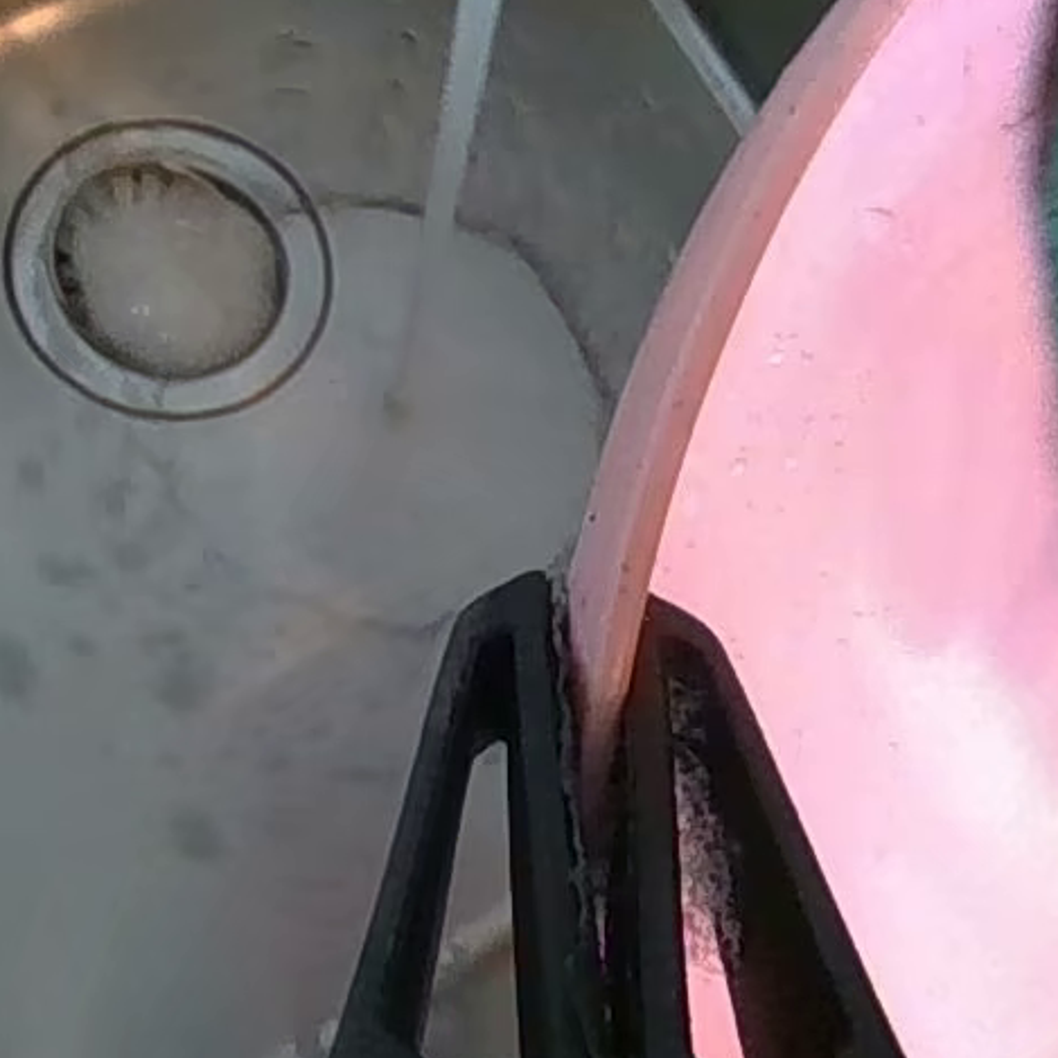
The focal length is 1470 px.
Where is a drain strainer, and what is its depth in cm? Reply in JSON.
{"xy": [163, 265], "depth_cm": 53.6}
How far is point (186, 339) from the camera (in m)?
0.533
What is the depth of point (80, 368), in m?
0.521
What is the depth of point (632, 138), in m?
0.591
